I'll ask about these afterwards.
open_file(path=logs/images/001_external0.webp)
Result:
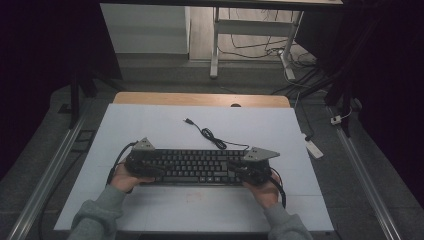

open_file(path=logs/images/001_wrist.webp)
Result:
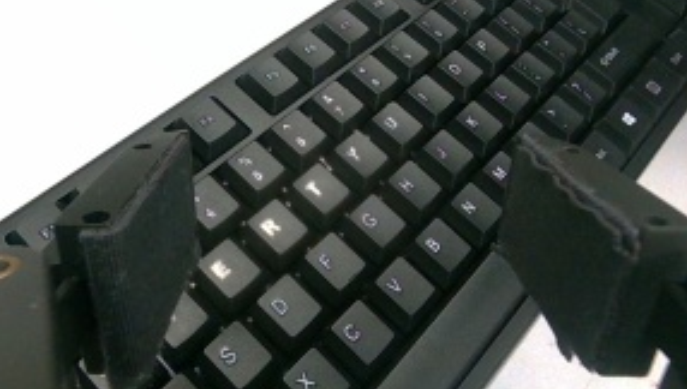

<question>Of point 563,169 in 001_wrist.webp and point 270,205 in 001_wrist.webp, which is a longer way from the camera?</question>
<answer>Point 270,205 in 001_wrist.webp</answer>
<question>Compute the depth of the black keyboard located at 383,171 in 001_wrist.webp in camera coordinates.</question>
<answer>Approx. 16.9 cm</answer>
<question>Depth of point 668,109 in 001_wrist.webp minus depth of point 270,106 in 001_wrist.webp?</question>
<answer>Approx. 4.2 cm</answer>
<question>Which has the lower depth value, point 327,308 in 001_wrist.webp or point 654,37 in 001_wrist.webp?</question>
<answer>Point 327,308 in 001_wrist.webp</answer>
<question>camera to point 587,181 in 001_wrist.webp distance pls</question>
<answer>Approx. 9.0 cm</answer>
